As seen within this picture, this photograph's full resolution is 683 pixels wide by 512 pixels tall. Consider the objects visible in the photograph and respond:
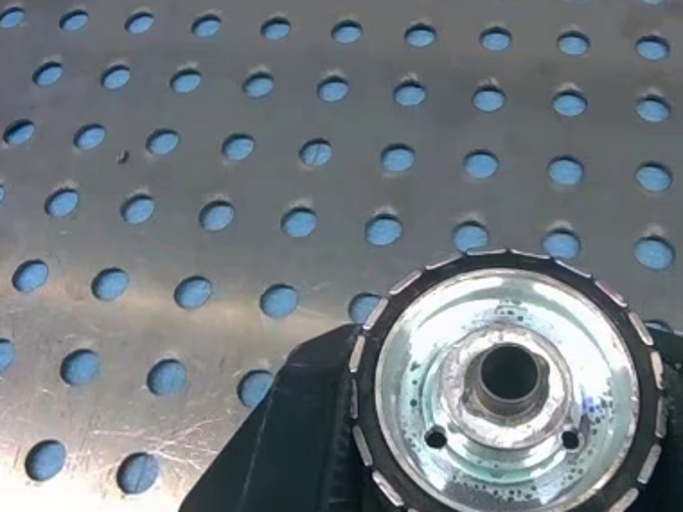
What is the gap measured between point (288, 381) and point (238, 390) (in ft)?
0.127

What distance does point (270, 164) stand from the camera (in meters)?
0.141

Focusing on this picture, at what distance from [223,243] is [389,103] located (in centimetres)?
4.4

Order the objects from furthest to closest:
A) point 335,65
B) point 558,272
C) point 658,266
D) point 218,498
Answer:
point 335,65
point 658,266
point 558,272
point 218,498

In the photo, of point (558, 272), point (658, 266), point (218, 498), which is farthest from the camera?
point (658, 266)

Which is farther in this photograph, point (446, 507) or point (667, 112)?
point (667, 112)

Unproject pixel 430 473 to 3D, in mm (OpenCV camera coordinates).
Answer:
(10, 25, 80)

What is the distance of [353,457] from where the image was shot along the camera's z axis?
83 millimetres

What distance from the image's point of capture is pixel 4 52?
168mm

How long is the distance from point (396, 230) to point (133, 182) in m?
0.053

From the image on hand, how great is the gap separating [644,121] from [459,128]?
36mm

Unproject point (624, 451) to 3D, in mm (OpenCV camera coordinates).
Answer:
(32, 22, 77)

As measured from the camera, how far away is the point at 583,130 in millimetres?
135

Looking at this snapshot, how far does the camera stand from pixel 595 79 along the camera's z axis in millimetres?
140

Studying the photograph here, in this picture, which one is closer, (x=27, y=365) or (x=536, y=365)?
(x=536, y=365)

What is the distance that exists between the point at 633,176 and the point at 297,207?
0.206 ft

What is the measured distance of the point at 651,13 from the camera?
14.8cm

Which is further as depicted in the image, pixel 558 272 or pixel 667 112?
pixel 667 112

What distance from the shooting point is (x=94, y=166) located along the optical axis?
147mm

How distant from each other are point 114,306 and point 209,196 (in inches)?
1.05

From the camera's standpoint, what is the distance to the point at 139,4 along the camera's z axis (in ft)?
0.559

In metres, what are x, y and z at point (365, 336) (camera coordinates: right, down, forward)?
(0.003, 0.010, 0.089)

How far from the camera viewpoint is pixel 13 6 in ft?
0.579
